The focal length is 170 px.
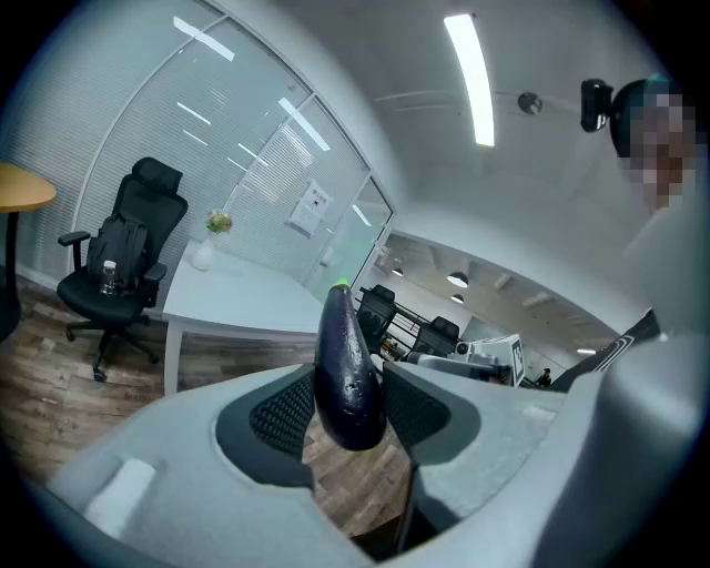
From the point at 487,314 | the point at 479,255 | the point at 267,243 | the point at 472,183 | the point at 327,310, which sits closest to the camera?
the point at 327,310

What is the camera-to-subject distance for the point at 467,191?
2274 millimetres

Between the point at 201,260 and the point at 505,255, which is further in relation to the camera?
the point at 505,255

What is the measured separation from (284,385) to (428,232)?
109.63 inches

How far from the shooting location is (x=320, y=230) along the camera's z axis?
184.5 centimetres

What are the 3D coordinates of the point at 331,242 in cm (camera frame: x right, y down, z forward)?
(-29.3, -50.2, 204.7)

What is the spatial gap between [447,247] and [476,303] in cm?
344.9

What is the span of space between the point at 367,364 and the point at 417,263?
5.612 m

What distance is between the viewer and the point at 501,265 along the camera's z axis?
174.5 cm

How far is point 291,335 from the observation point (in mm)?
699

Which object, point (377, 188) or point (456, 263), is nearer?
point (377, 188)

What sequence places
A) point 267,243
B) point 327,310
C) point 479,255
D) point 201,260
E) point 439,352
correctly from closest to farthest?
1. point 327,310
2. point 201,260
3. point 267,243
4. point 439,352
5. point 479,255

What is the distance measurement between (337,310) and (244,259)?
5.174 ft

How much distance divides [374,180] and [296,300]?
77.19 inches

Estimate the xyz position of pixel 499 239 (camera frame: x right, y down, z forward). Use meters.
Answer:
(1.993, -0.598, 1.841)

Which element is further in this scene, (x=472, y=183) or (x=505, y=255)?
(x=472, y=183)

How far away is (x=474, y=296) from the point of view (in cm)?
455.8

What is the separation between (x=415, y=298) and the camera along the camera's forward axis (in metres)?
5.132

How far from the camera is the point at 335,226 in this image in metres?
1.989

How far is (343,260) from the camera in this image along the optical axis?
239.3 cm

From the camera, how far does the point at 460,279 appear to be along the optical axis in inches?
136.95

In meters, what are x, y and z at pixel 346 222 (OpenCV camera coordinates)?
(-0.105, -0.796, 2.139)

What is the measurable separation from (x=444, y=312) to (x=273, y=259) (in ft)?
16.156
